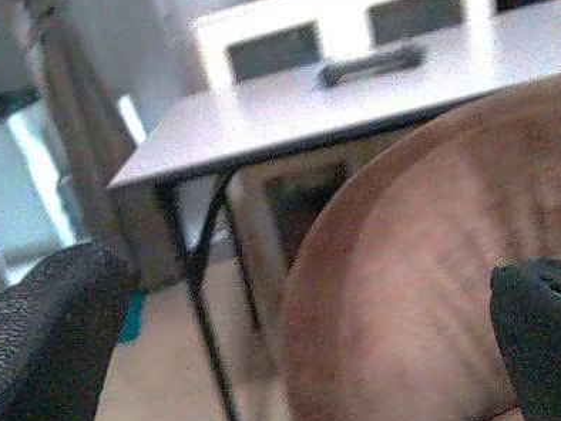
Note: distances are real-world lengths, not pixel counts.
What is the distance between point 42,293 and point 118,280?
0.027 metres

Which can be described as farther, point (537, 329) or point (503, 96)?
point (503, 96)

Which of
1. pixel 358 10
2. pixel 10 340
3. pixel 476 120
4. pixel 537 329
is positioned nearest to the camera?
pixel 10 340

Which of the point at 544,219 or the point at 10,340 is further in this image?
the point at 544,219

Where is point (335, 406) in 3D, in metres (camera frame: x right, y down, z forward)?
(0.058, 0.205, 0.600)

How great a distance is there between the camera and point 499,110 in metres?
0.760

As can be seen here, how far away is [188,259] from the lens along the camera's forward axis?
0.984 meters

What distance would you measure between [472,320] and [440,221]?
0.407 ft

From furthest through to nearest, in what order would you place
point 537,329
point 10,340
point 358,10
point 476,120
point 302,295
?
point 358,10, point 476,120, point 302,295, point 537,329, point 10,340

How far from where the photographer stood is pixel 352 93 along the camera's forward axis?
1.029m

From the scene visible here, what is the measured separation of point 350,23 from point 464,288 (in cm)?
91.9

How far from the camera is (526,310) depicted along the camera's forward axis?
0.091 m

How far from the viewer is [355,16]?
142.4cm

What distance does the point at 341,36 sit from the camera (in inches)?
56.83

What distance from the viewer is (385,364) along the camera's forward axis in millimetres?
619

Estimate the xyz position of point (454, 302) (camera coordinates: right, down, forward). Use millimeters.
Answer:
(206, 109, 685)

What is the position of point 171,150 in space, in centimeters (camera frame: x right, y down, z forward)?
(-18.7, -10.3, 100.1)

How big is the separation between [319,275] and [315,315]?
4.8 centimetres

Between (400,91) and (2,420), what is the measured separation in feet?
3.107

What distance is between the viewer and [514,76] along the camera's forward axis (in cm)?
87.2

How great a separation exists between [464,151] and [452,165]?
2.7cm

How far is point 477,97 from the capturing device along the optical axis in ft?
2.725

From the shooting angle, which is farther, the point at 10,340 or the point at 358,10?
the point at 358,10
